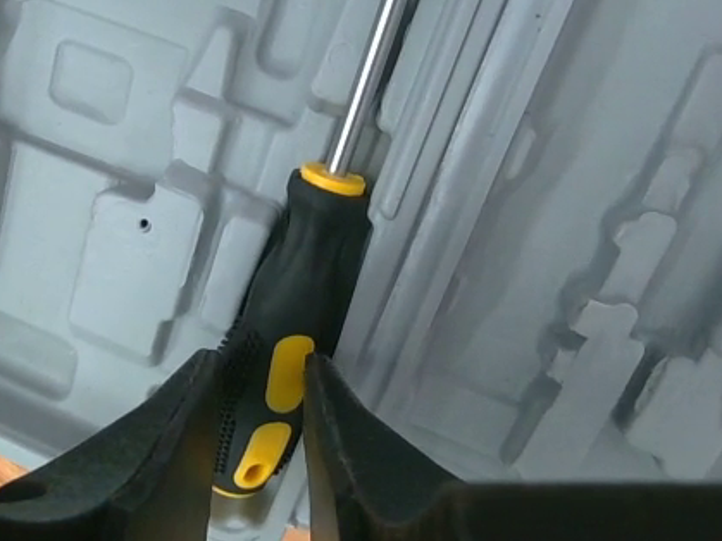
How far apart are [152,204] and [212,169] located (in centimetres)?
1.6

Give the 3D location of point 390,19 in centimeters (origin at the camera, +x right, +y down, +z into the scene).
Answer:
(0.6, -5.0, 13.4)

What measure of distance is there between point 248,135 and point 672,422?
11.3 cm

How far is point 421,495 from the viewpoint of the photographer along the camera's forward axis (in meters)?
0.075

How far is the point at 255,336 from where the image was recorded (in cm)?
14.5

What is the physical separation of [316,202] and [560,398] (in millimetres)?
69

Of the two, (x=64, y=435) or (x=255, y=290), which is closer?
(x=255, y=290)

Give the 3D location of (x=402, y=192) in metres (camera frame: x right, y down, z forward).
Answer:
(0.008, -0.016, 0.140)

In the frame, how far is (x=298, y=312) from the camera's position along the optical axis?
0.469ft

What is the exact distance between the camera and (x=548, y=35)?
5.05 inches

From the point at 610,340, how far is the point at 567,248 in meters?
0.022

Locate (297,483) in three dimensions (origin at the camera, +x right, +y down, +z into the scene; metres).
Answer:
(-0.016, 0.052, 0.163)

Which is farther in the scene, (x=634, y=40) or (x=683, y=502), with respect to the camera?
(x=634, y=40)

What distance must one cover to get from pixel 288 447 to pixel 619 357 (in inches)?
2.99

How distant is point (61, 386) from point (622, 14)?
0.163m

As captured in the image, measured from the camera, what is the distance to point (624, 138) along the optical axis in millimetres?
146

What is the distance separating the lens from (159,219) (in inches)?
5.96

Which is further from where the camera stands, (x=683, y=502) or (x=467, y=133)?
(x=467, y=133)

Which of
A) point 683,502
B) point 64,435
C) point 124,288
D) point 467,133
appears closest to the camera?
point 683,502

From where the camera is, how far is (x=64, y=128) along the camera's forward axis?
15.9 centimetres

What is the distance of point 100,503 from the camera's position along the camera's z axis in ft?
0.214

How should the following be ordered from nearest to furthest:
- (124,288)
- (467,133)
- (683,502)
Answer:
(683,502) → (467,133) → (124,288)

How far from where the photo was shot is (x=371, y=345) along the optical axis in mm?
151
